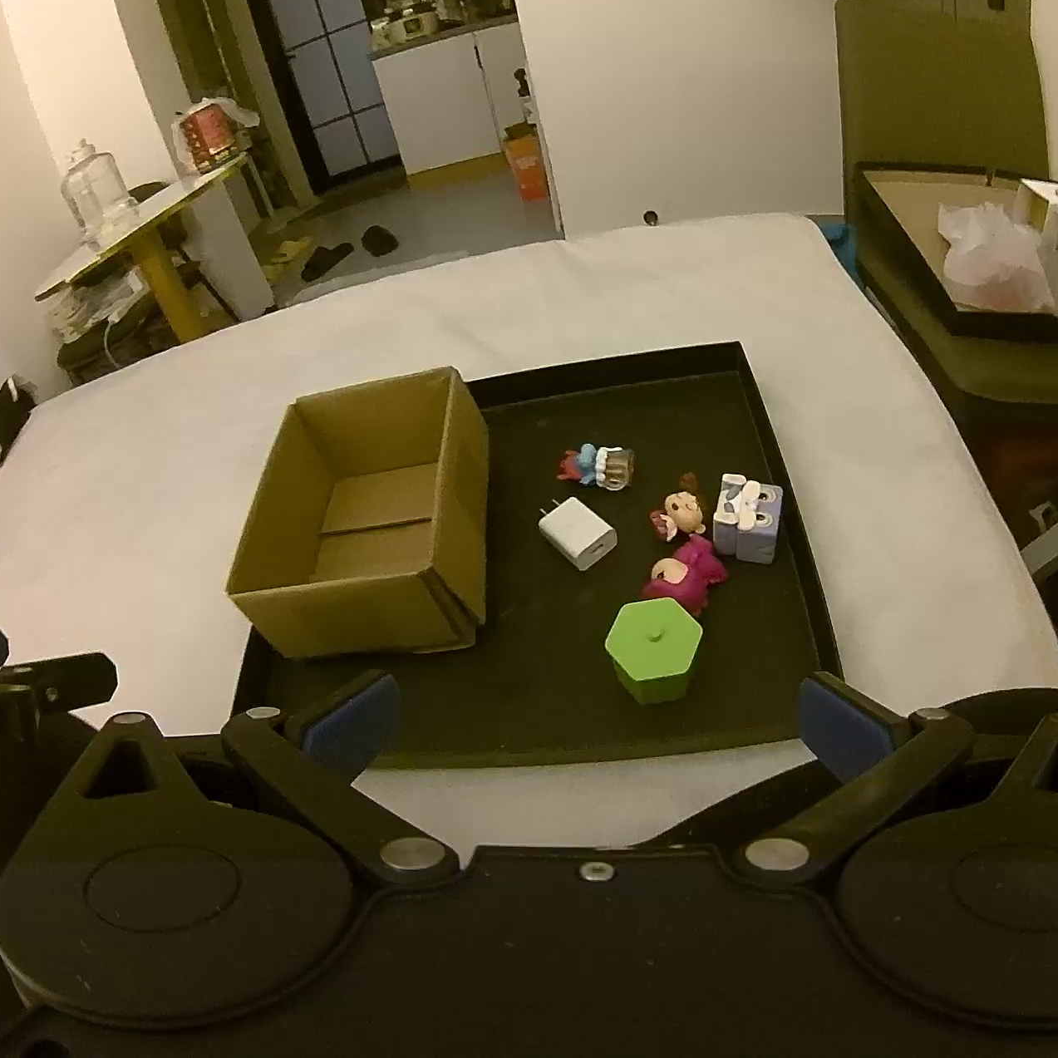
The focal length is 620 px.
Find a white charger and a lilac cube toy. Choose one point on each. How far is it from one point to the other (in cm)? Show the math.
White charger: at (577, 532), depth: about 43.7 cm
Lilac cube toy: at (748, 519), depth: about 40.0 cm
Offset in the image plane: about 11.4 cm
Depth offset = 43.7 - 40.0 = 3.7 cm
Distance = sqrt(offset in the image plane^2 + depth offset^2) = sqrt(11.4^2 + 3.7^2) = 12.0 cm
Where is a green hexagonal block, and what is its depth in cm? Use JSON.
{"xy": [653, 652], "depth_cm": 34.4}
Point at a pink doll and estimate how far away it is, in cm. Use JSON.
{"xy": [681, 584], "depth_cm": 38.6}
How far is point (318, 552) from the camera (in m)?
0.48
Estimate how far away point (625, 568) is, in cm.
43.5
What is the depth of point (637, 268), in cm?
73.0
